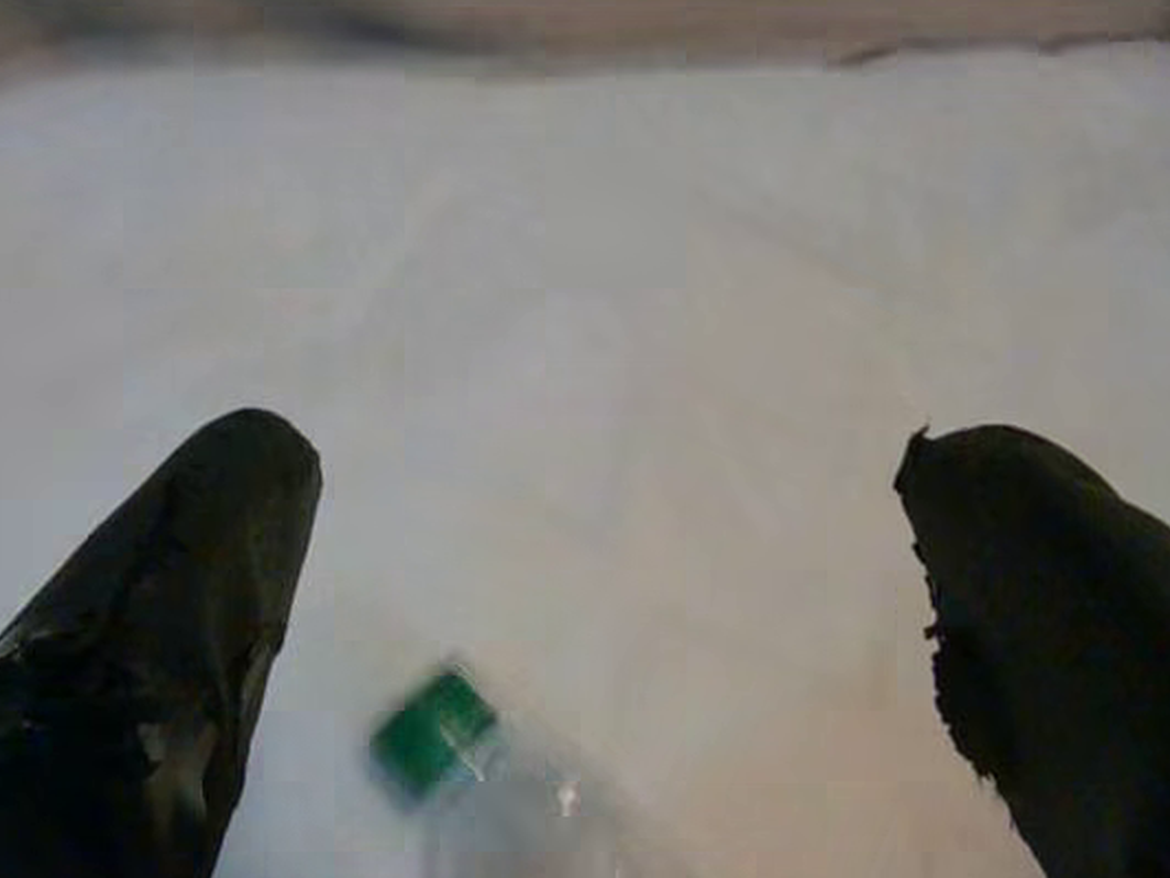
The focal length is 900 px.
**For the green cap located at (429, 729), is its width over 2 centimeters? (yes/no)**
Yes

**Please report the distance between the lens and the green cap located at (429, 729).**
Around 23.6 centimeters

